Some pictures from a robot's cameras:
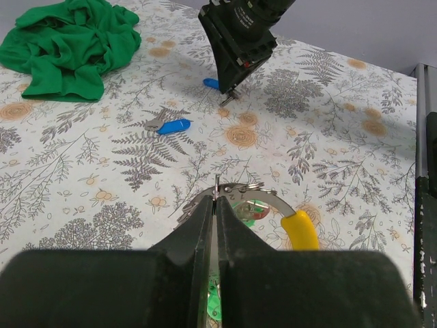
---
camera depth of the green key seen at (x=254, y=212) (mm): 155
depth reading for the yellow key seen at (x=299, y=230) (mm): 159
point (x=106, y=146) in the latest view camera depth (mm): 334
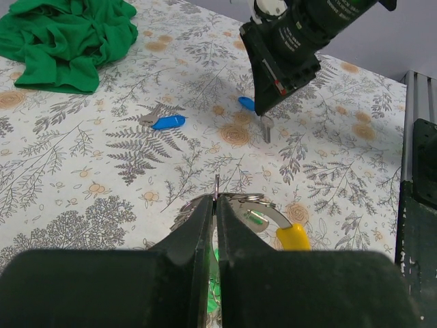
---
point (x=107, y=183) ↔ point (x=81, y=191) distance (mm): 28
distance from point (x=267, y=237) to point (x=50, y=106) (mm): 332
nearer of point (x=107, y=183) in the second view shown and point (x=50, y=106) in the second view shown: point (x=107, y=183) in the second view shown
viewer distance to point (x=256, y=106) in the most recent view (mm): 386
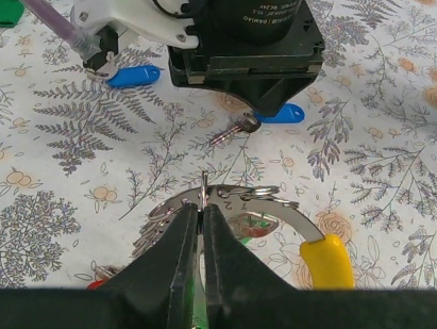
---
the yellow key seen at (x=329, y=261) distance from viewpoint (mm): 165
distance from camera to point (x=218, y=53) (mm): 239
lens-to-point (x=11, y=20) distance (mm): 370
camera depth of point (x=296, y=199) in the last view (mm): 317
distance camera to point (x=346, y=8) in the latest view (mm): 507
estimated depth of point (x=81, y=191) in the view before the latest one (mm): 284
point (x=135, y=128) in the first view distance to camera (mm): 362
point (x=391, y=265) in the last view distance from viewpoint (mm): 297
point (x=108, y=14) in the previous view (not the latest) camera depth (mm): 476
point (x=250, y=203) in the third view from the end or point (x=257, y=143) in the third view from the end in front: point (x=250, y=203) in the third view from the end
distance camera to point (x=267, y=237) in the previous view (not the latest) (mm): 284
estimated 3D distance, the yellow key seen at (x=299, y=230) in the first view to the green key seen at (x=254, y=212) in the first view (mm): 30
